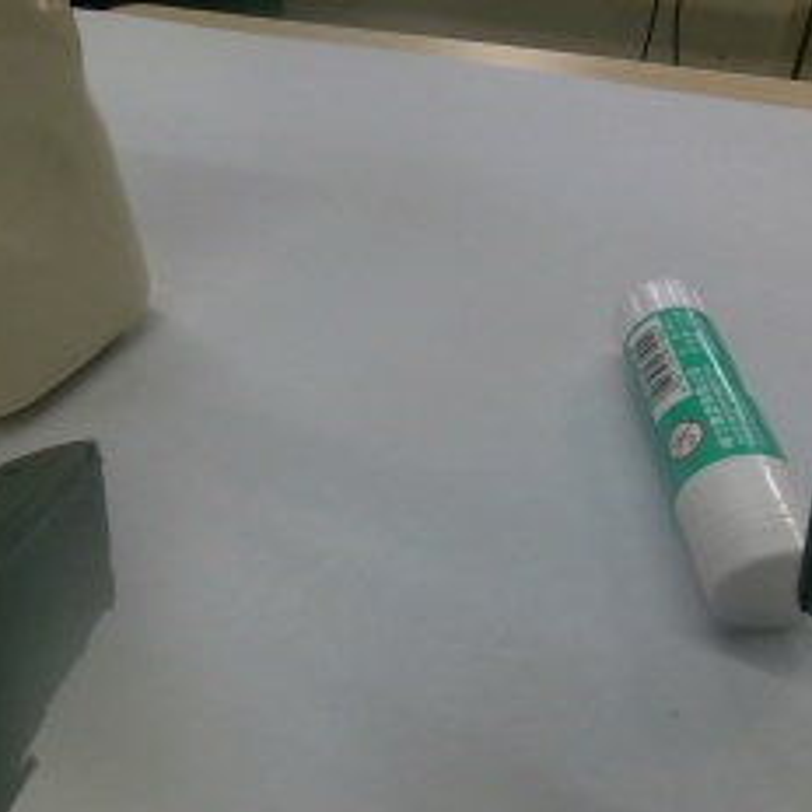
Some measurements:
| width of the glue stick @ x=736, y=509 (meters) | 0.023 |
